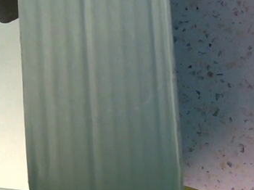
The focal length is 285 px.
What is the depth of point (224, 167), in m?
0.149
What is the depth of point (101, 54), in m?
0.068
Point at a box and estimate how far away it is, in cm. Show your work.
Position in the image: (96, 78)
Edge pixels: (24, 97), (175, 88)
Apparent size = √((175 − 24)² + (97 − 88)²) = 151 px
Real size ≈ 3.6 cm
Distance from the camera = focal length × real size / apparent size = 285 × 3.6 / 151 = 6.8 cm
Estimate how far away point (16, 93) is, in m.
0.206
